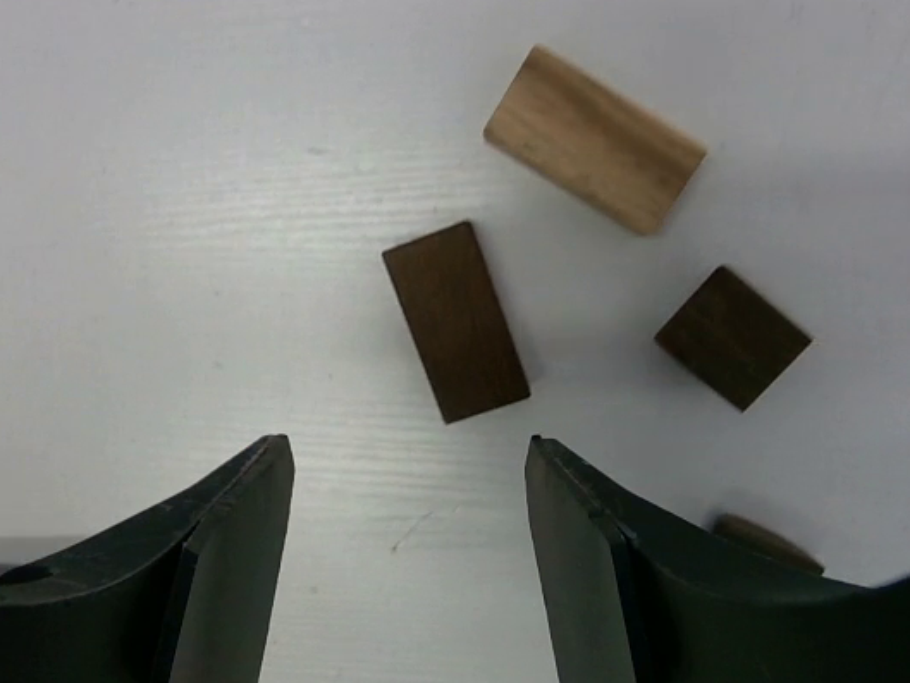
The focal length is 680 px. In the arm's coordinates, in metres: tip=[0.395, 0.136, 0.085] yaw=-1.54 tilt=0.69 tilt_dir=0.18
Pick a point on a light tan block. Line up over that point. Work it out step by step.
Light tan block: at (596, 138)
Where the gripper would land: (435, 384)
Error right in the image ≈ 0.047 m
Error up in the image ≈ 0.075 m
Image right, in the arm's axes = (cos(yaw), sin(yaw)) = (cos(-1.54), sin(-1.54)) = (0.031, -1.000)
Image up, in the arm's axes = (-sin(yaw), cos(yaw)) = (1.000, 0.031)
Move = error right * image right + error up * image up = 0.047 * (0.031, -1.000) + 0.075 * (1.000, 0.031) = (0.076, -0.045) m
Target = tip + move = (0.395, 0.136) + (0.076, -0.045) = (0.471, 0.091) m
Distance to move = sqrt(0.076^2 + (-0.045)^2) = 0.088 m
Already lined up (within 0.02 m)? 0.088 >= 0.02, so no
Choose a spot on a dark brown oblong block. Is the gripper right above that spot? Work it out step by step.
Dark brown oblong block: at (455, 319)
Where the gripper would land: (435, 384)
Error right in the image ≈ 0.006 m
Error up in the image ≈ 0.021 m
Image right, in the arm's axes = (cos(yaw), sin(yaw)) = (cos(-1.54), sin(-1.54)) = (0.031, -1.000)
Image up, in the arm's axes = (-sin(yaw), cos(yaw)) = (1.000, 0.031)
Move = error right * image right + error up * image up = 0.006 * (0.031, -1.000) + 0.021 * (1.000, 0.031) = (0.021, -0.005) m
Target = tip + move = (0.395, 0.136) + (0.021, -0.005) = (0.416, 0.131) m
Distance to move = sqrt(0.021^2 + (-0.005)^2) = 0.022 m
Lined up (within 0.02 m)? 0.022 >= 0.02, so no
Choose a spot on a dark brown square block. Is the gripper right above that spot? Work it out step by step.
Dark brown square block: at (733, 336)
Where the gripper would land: (435, 384)
Error right in the image ≈ 0.089 m
Error up in the image ≈ 0.017 m
Image right, in the arm's axes = (cos(yaw), sin(yaw)) = (cos(-1.54), sin(-1.54)) = (0.031, -1.000)
Image up, in the arm's axes = (-sin(yaw), cos(yaw)) = (1.000, 0.031)
Move = error right * image right + error up * image up = 0.089 * (0.031, -1.000) + 0.017 * (1.000, 0.031) = (0.020, -0.088) m
Target = tip + move = (0.395, 0.136) + (0.020, -0.088) = (0.415, 0.048) m
Distance to move = sqrt(0.020^2 + (-0.088)^2) = 0.090 m
Lined up (within 0.02 m)? 0.090 >= 0.02, so no
